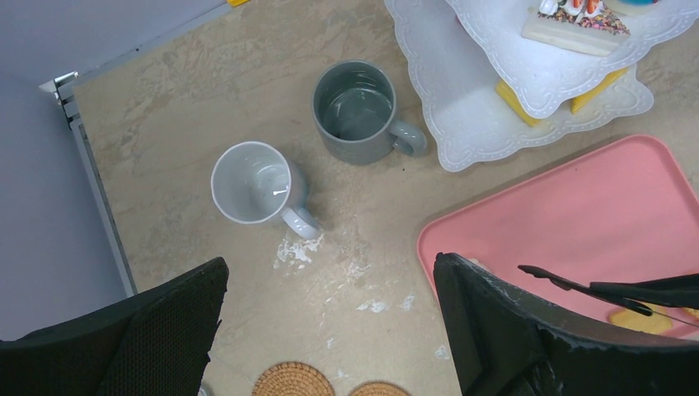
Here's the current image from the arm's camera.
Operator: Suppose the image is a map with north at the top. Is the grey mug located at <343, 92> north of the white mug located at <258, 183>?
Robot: yes
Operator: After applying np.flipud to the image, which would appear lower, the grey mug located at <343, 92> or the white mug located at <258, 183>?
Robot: the grey mug
